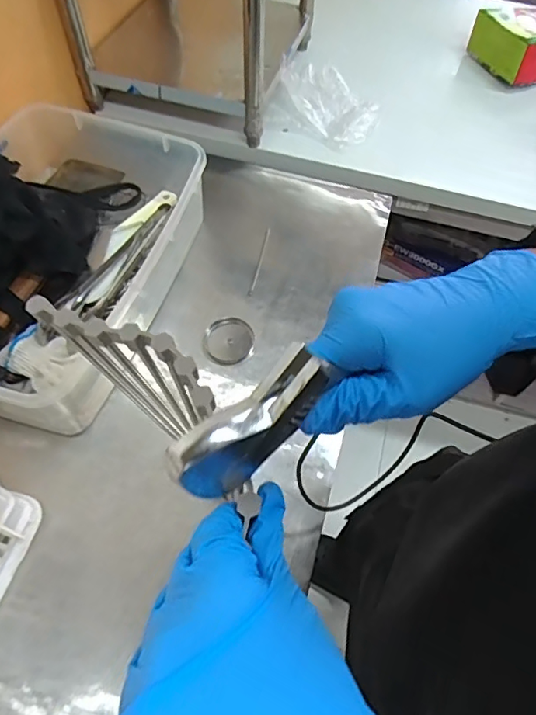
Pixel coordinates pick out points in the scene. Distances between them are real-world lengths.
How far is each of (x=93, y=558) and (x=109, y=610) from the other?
0.182ft

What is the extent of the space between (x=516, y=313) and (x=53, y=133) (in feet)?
2.455

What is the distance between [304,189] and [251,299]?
250 mm

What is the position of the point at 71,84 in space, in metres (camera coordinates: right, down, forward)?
(-0.339, -0.474, 0.842)

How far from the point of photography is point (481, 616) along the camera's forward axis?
282mm

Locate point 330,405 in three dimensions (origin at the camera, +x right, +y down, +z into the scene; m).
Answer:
(0.029, 0.021, 0.240)

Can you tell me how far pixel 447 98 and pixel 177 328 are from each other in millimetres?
731

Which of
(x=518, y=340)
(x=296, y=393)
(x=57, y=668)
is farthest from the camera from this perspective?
(x=57, y=668)

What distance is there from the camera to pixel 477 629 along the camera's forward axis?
28.1 cm

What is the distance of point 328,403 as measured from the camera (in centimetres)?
24.0

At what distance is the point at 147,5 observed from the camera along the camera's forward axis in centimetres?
99.6

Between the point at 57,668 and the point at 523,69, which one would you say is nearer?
the point at 57,668

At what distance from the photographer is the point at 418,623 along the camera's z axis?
0.326 meters

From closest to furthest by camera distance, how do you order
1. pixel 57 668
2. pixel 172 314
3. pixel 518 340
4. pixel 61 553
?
pixel 518 340, pixel 57 668, pixel 61 553, pixel 172 314

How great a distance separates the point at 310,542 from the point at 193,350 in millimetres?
283

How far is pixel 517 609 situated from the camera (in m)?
0.264

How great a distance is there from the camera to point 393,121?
911 mm

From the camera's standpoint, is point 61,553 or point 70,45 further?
point 70,45

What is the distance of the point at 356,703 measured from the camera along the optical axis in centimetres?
19.7

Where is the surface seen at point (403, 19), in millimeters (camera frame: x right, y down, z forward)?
(328, -821, 1125)

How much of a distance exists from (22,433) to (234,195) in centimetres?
51.5

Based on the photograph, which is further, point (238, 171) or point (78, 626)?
point (238, 171)

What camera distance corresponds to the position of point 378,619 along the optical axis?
1.235 feet
